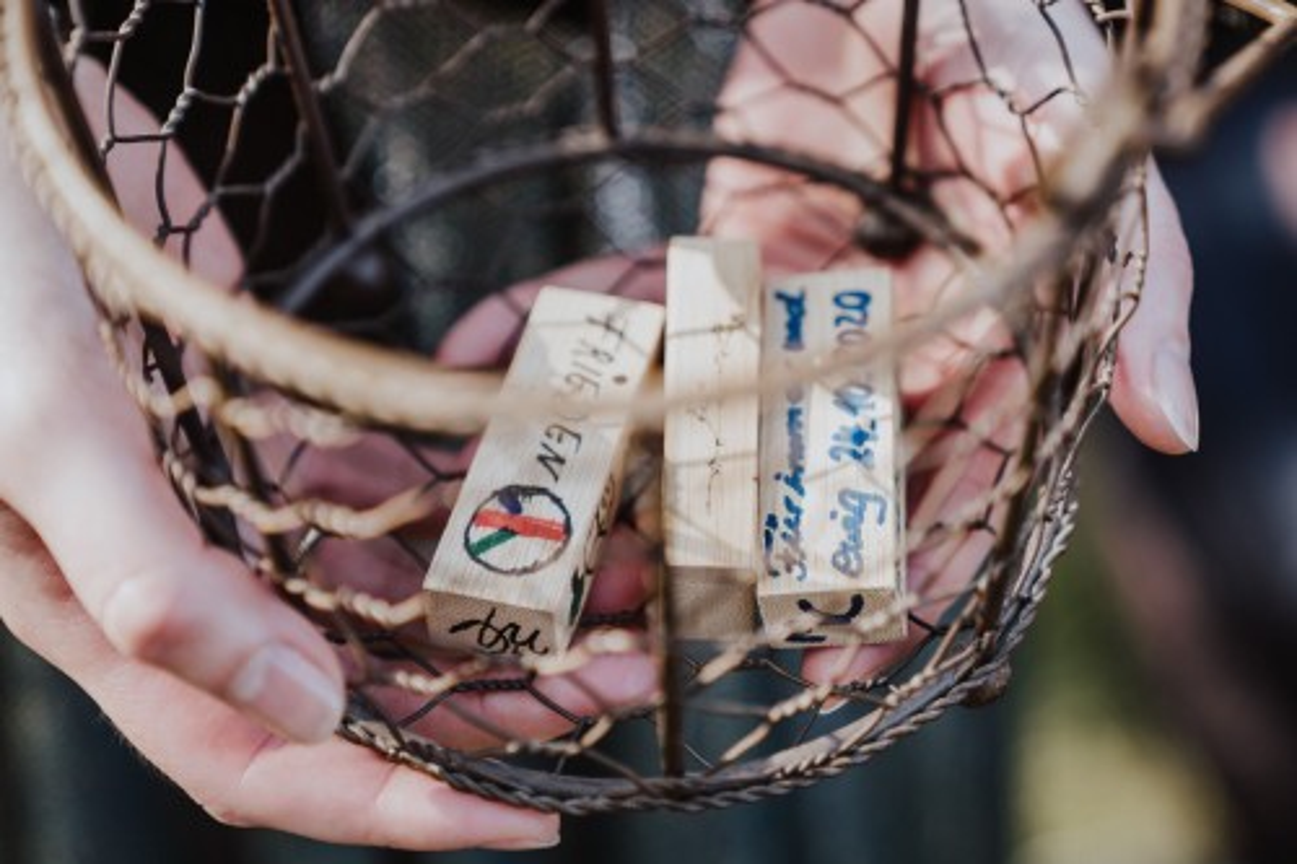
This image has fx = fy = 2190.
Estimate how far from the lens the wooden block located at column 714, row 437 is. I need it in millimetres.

347 mm.

